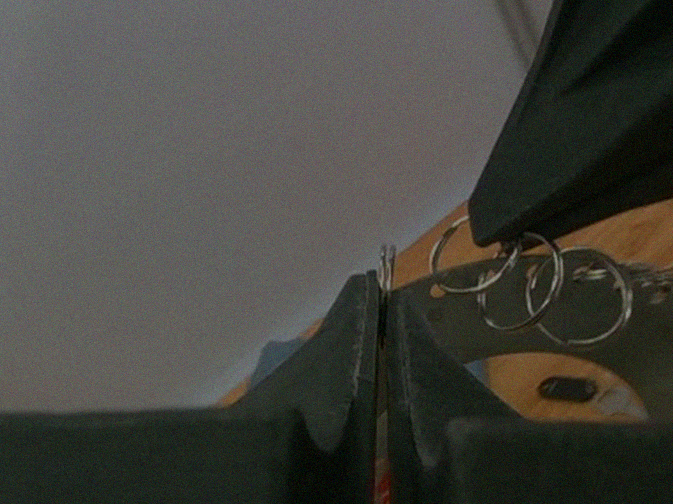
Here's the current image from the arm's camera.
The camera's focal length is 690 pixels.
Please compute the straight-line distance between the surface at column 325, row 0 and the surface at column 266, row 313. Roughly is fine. 0.36 m
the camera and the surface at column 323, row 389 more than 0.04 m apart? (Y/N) Y
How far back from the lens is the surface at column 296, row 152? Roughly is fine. 0.77 m
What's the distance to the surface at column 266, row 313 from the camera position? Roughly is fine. 0.79 m
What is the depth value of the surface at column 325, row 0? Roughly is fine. 0.76 m
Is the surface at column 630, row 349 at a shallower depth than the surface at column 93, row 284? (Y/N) Y
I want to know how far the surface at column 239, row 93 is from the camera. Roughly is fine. 0.74 m
